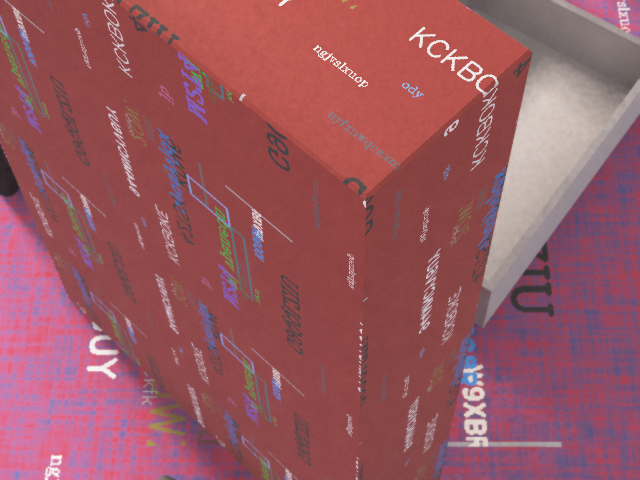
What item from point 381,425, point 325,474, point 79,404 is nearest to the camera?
point 381,425

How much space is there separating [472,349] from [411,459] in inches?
4.84

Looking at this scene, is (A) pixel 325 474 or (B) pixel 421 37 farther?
(A) pixel 325 474

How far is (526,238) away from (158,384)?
0.606 feet

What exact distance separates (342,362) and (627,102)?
311mm

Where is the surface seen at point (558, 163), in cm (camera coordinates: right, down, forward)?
(12.3, -4.0, 60.0)

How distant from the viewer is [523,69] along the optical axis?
262 mm

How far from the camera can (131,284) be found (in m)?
0.448

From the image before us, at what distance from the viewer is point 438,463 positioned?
19.09 inches

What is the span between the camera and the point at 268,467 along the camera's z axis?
0.485 m

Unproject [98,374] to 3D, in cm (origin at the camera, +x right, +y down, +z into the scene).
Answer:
(-10.5, 6.4, 54.8)

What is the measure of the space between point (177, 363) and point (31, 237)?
146 millimetres

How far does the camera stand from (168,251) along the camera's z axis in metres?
0.378

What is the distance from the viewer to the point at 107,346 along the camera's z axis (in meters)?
0.555

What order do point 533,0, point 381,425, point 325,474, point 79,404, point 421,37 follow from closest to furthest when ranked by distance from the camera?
point 421,37, point 381,425, point 325,474, point 79,404, point 533,0

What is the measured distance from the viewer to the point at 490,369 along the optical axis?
546mm

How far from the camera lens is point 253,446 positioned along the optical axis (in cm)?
47.9

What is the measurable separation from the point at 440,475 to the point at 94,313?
0.580 ft

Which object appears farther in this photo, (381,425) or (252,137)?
(381,425)

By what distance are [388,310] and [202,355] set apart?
0.155m

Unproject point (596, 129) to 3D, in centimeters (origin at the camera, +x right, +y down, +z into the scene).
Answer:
(14.6, -5.8, 61.1)

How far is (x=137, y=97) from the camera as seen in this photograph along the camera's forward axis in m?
0.302

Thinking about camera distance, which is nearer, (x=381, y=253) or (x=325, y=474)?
(x=381, y=253)
